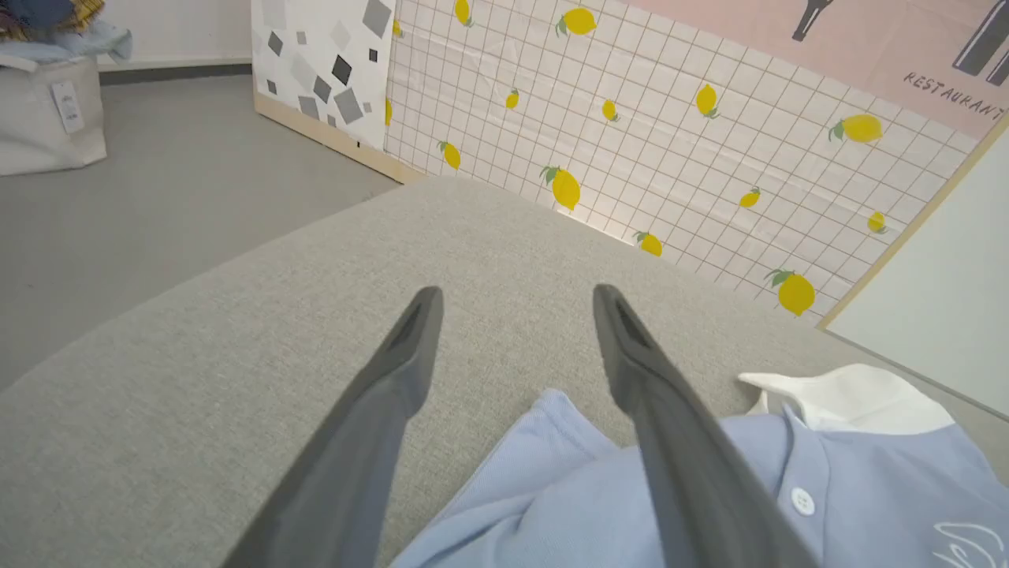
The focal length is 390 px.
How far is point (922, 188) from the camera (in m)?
0.69
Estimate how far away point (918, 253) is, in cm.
80.7
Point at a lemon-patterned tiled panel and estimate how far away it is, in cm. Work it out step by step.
Position in the image: (670, 119)
Opposite edges: (397, 37), (903, 230)
Apparent size = sqrt((903 - 397)**2 + (230 - 37)**2) = 542 px
Real size ~ 120.9 cm
Depth = focal length * real size / apparent size = 390 * 120.9 / 542 = 87.0 cm
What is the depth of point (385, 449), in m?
0.07
